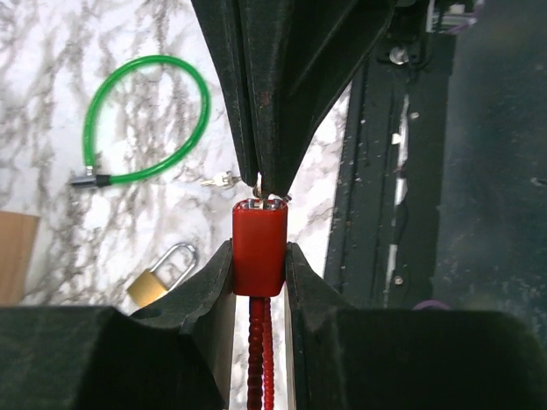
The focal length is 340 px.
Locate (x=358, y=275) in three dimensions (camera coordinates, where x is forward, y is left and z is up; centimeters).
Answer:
(48.5, -12.1, -10.0)

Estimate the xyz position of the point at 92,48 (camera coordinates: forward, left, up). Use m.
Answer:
(0.580, 0.306, 0.264)

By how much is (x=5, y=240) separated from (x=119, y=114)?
10.42 inches

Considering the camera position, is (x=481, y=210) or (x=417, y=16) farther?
(x=417, y=16)

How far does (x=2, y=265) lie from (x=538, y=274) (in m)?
0.79

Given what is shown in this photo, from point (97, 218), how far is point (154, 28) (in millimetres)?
327

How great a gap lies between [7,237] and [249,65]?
60.3cm

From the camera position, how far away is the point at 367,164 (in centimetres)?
50.6

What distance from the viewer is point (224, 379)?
110 millimetres

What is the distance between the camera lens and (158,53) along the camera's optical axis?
56.5 cm

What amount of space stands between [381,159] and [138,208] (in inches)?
14.80

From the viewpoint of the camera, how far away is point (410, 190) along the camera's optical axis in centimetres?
49.2

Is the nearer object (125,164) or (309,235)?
(309,235)

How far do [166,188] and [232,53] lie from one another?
0.46m

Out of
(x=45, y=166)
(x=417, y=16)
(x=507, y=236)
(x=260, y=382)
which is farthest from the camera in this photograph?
(x=45, y=166)

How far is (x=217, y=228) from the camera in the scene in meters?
0.51

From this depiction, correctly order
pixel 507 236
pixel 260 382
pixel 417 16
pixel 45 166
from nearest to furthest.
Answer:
pixel 260 382
pixel 507 236
pixel 417 16
pixel 45 166

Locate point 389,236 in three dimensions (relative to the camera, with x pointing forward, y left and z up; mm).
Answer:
(487, -166, -44)

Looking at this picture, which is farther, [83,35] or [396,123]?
[83,35]

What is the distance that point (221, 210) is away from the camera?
0.52 m

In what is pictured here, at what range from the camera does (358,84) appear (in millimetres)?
523

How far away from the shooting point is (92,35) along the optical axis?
58.4 centimetres

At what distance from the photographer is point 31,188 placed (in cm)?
55.6
